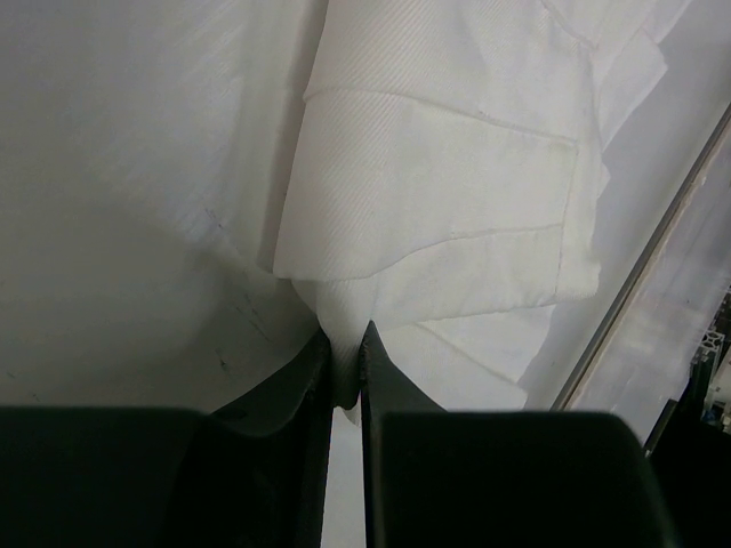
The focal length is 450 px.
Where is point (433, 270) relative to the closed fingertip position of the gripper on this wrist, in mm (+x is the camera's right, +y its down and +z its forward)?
(30, -20, 12)

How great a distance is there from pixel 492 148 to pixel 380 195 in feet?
0.191

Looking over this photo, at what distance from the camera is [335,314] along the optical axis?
0.133m

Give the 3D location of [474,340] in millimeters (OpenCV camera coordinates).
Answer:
(49, 28, 200)

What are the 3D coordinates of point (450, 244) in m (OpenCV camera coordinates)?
(0.031, -0.012, 0.164)

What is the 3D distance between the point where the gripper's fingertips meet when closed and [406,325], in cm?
2.6

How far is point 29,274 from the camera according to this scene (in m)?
0.088

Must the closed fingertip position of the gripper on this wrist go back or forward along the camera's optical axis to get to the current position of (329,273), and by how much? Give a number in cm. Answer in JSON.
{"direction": "back", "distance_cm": 2.3}

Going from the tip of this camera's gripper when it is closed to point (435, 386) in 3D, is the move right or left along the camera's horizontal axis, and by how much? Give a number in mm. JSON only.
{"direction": "right", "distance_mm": 36}

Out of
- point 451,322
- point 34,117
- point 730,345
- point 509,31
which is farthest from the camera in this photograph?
point 730,345

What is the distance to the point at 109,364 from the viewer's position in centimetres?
10.4

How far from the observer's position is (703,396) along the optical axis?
33.59 inches

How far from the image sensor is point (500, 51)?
15.2 centimetres

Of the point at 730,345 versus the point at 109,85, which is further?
the point at 730,345

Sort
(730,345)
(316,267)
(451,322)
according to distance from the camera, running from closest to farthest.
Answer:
1. (316,267)
2. (451,322)
3. (730,345)

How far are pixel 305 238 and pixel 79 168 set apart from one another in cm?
5.5

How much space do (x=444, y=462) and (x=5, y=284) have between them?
9.4 cm

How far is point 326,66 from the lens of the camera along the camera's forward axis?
0.115 metres

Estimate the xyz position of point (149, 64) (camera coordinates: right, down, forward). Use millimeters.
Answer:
(-44, -43, 90)

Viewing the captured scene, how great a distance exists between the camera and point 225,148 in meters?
0.106

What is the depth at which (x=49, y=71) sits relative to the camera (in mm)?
80

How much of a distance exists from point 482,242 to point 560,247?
0.196ft

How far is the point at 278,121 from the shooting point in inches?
4.45

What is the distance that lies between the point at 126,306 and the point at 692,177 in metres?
0.459

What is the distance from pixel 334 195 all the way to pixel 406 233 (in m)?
0.033

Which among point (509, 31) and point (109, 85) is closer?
point (109, 85)

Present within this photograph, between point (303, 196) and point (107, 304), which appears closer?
point (107, 304)
